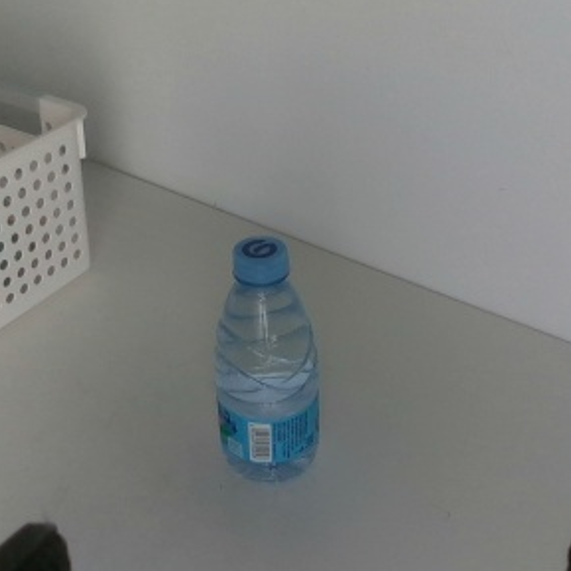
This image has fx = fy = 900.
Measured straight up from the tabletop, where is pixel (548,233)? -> 0.088 m.
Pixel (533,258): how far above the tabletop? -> 0.064 m.
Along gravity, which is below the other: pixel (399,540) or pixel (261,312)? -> Pixel (399,540).
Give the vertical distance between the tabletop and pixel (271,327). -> 0.131 m.
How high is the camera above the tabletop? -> 0.429 m.
